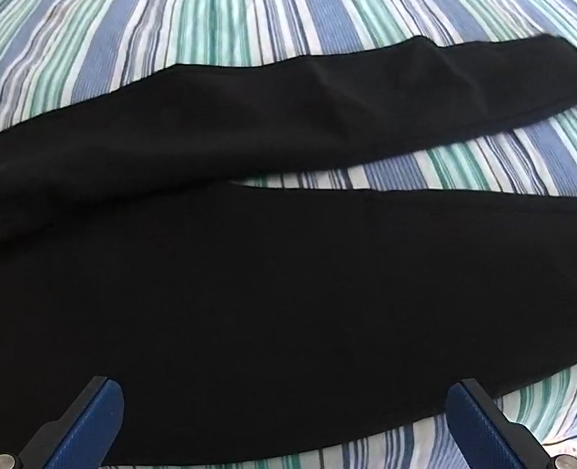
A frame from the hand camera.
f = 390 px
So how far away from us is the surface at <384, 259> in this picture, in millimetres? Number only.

284

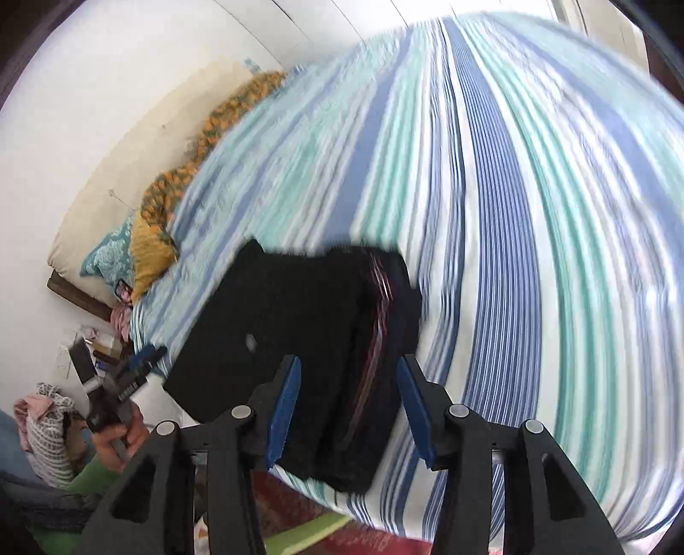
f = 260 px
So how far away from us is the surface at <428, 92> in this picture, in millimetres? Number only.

377

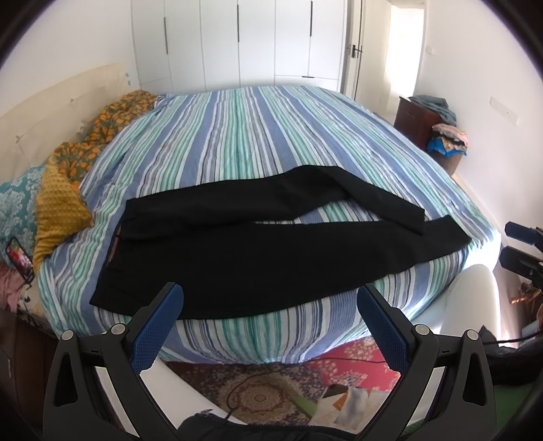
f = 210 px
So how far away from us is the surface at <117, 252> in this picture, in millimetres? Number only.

404

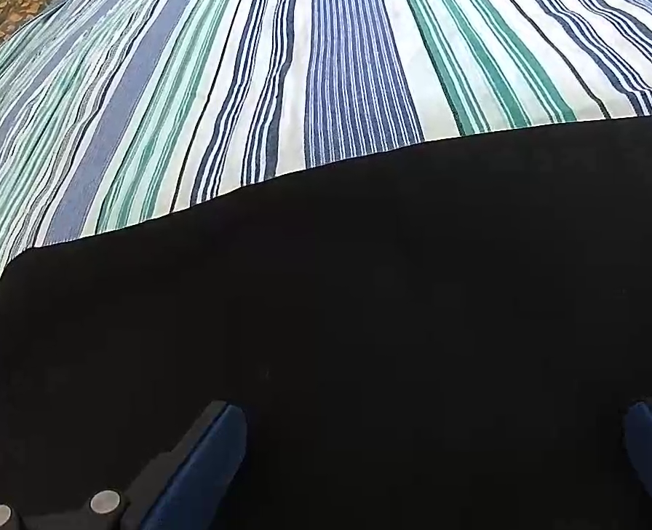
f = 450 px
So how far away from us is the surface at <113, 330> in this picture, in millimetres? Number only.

173

